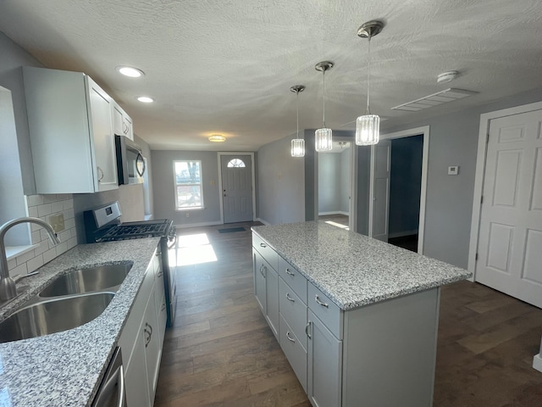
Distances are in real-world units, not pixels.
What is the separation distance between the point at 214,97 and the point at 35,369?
224 centimetres

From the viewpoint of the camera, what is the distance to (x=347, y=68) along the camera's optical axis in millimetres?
1765

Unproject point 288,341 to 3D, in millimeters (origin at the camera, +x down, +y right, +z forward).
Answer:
(994, 125, 1696)

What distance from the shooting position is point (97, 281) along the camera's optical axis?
1504 mm

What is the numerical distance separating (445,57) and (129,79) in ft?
7.71

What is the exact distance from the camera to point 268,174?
20.0 ft

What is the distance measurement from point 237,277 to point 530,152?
3.63 metres

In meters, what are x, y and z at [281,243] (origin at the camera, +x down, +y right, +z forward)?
(0.32, 0.08, 1.88)

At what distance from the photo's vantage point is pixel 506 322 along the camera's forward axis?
7.30 feet

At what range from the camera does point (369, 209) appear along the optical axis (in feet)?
14.9

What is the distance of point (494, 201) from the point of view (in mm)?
2760

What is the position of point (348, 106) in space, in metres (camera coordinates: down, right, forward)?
(-1.15, 0.92, 2.80)

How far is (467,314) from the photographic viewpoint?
2361 millimetres

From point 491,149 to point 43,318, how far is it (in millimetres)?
4165

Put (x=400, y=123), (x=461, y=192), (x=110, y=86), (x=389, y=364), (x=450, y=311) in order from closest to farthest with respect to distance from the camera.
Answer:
(x=389, y=364) → (x=110, y=86) → (x=450, y=311) → (x=461, y=192) → (x=400, y=123)

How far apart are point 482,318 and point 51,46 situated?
404 centimetres

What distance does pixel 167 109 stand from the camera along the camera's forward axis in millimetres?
2723

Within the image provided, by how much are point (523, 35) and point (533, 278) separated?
2.46 m

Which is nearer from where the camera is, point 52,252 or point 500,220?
point 52,252

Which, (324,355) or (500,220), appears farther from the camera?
(500,220)

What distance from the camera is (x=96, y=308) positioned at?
3.96 feet

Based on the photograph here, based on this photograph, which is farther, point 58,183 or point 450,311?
point 450,311

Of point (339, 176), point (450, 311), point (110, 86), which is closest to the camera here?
point (110, 86)
